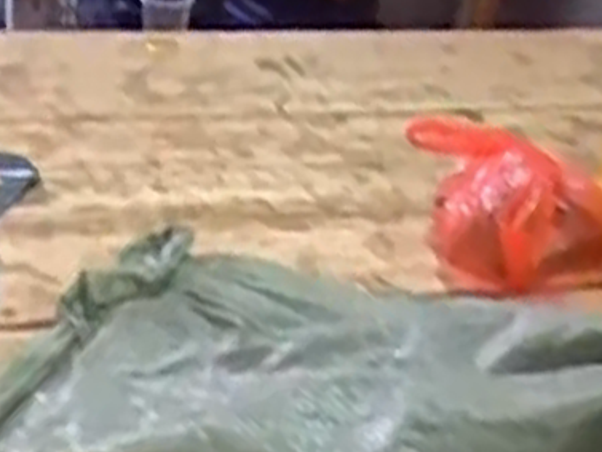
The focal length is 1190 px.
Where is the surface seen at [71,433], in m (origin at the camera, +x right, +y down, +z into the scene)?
(-0.111, 0.100, 0.571)

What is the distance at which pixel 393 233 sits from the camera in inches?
37.98

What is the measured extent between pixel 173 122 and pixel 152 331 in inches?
16.24

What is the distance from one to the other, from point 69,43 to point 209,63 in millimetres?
161

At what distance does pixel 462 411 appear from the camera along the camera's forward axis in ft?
1.590

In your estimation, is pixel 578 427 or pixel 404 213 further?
pixel 404 213

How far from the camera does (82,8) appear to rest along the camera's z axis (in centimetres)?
265.6

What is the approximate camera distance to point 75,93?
1161 mm

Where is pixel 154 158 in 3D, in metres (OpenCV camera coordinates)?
(-0.131, -0.060, 1.055)

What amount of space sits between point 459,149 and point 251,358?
34.9cm

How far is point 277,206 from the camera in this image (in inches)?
39.04

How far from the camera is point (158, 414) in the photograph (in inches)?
23.83

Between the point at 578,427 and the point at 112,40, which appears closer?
the point at 578,427

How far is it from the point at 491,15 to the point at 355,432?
61.75 inches

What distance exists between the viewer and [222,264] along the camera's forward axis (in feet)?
2.754

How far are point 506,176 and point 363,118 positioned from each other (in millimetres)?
325

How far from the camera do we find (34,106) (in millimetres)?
1125

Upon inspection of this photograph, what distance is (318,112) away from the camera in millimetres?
1196

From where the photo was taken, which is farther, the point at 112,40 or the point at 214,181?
the point at 112,40

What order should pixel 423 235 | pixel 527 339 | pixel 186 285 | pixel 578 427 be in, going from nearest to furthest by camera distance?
pixel 578 427
pixel 527 339
pixel 186 285
pixel 423 235

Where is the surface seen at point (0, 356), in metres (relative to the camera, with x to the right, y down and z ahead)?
(-0.185, 0.081, 0.729)

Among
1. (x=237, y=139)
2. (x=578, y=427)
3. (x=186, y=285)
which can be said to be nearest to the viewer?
(x=578, y=427)

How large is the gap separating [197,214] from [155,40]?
408 mm
